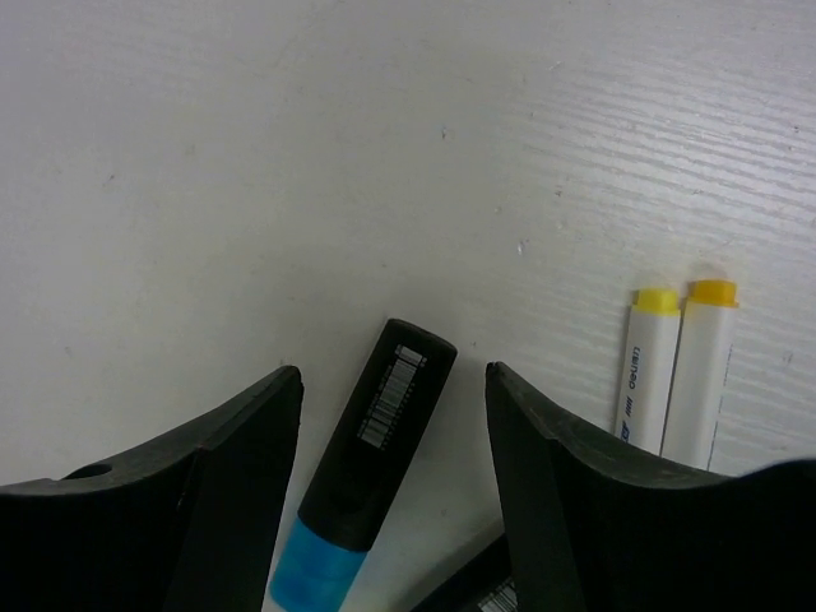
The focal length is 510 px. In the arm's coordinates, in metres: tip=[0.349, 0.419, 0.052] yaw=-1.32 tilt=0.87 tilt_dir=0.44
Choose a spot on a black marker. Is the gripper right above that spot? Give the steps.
Black marker: pixel (375, 440)
Spot straight below the gripper: (394, 373)
Error right in the image: about -0.006 m
Error up in the image: about -0.020 m
Image right, in the arm's axes = (cos(yaw), sin(yaw)) = (cos(-1.32), sin(-1.32)) = (0.248, -0.969)
Image up, in the arm's axes = (-sin(yaw), cos(yaw)) = (0.969, 0.248)
Move = error right * image right + error up * image up = -0.006 * (0.248, -0.969) + (-0.020) * (0.969, 0.248) = (-0.021, 0.001) m
Target = tip + move = (0.349, 0.419) + (-0.021, 0.001) = (0.328, 0.420) m
Length of the move = sqrt((-0.021)^2 + 0.001^2) = 0.021 m
Lined up (within 0.02 m)? 0.021 >= 0.02, so no
